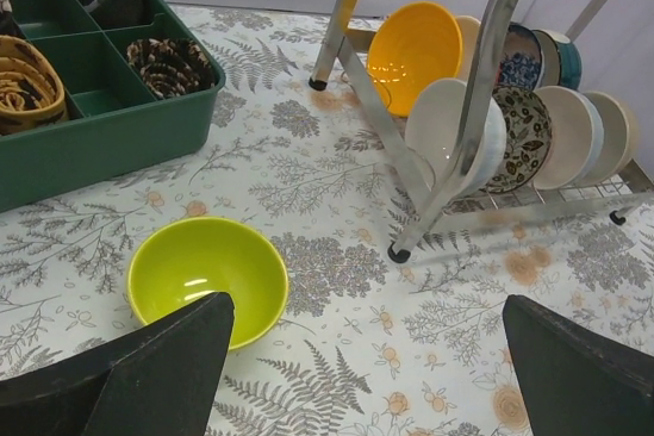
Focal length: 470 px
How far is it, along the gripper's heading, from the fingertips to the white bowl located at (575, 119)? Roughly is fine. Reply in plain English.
The approach depth from the fingertips to the white bowl located at (575, 119) is about 351 millimetres.
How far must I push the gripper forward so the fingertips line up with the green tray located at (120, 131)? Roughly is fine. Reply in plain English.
Along the tool axis, the green tray sits beyond the tool tip by 227 millimetres.
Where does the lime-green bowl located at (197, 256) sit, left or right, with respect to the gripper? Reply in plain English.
To reach the lime-green bowl located at (197, 256), the hand has to go left.
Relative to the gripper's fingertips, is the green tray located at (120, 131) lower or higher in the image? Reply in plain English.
In the image, the green tray located at (120, 131) appears higher than the gripper's fingertips.
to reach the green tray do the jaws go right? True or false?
False.
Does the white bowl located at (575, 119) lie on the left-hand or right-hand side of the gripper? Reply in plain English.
With respect to the fingers, the white bowl located at (575, 119) is located on the right.
